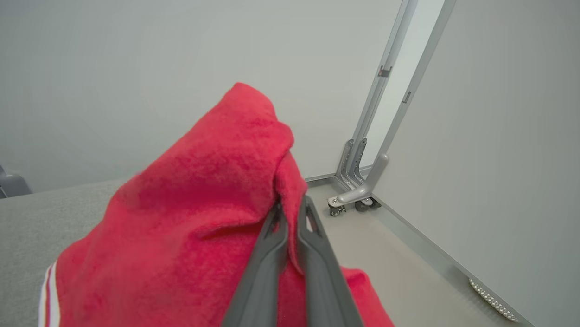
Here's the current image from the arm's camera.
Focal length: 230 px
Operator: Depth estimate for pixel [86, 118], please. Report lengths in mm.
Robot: 471
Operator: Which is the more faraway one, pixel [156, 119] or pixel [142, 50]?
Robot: pixel [156, 119]
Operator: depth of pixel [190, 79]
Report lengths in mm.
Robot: 518
